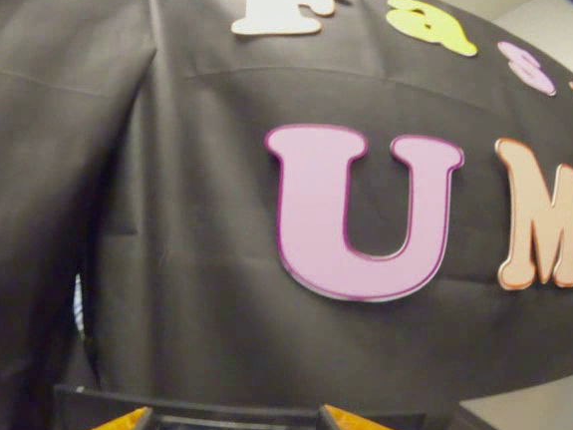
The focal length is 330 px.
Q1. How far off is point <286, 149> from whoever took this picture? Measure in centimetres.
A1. Approx. 50.3 centimetres.

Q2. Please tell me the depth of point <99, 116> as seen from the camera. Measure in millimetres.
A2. Approx. 382 millimetres.

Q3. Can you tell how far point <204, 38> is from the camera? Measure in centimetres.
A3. Approx. 54.7 centimetres.

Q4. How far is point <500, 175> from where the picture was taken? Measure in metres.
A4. Approx. 0.488 metres.

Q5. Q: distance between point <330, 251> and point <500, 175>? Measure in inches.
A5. Approx. 13.9 inches.

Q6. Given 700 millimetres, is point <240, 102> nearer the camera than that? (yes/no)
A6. Yes.

